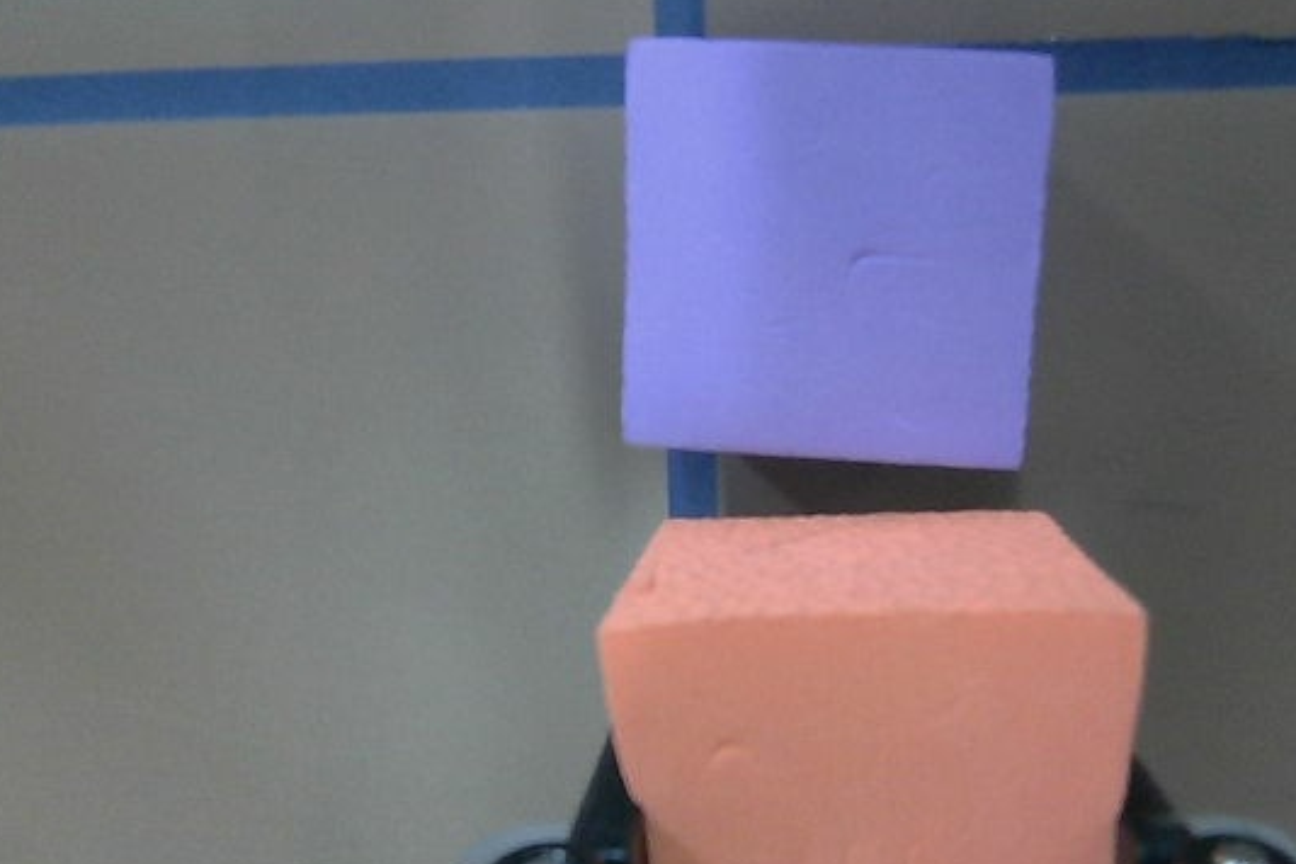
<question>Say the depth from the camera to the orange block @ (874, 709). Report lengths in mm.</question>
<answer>120</answer>
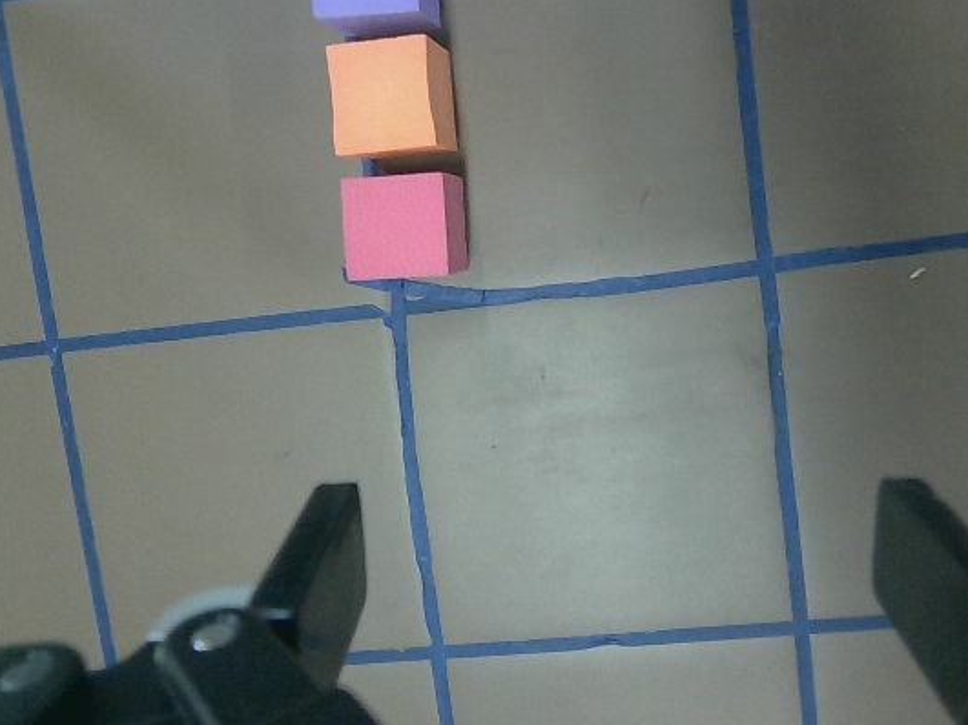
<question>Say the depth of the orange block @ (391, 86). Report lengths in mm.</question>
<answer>474</answer>
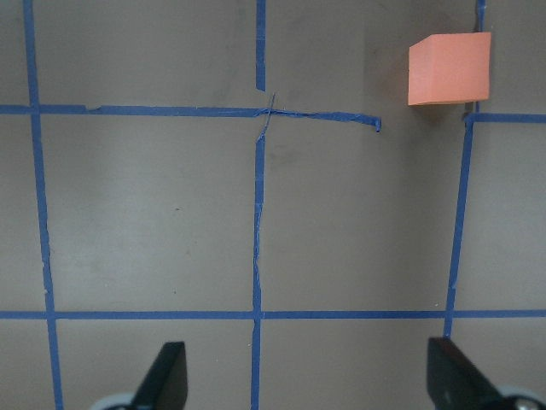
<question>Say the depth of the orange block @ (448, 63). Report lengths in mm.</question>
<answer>377</answer>
